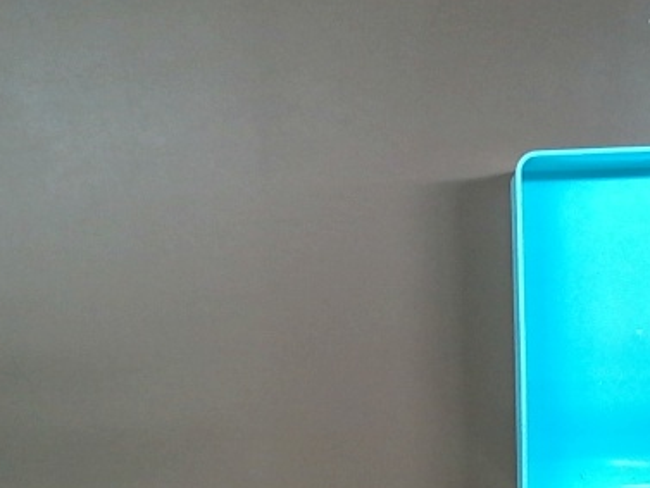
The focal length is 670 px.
estimated depth of the spot at pixel [359, 130] - 59 cm.
the spot at pixel [45, 423] depth value - 65 cm.
camera-to-spot at pixel [480, 200] distance - 58 cm.
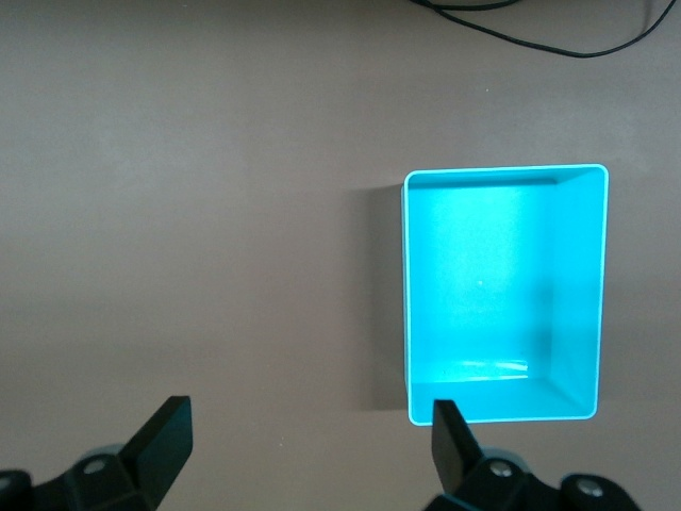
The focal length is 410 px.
estimated depth of the spot at pixel [591, 483] - 10 cm.
the spot at pixel [441, 26] depth value - 55 cm.
camera-to-spot at pixel [295, 369] distance - 62 cm.
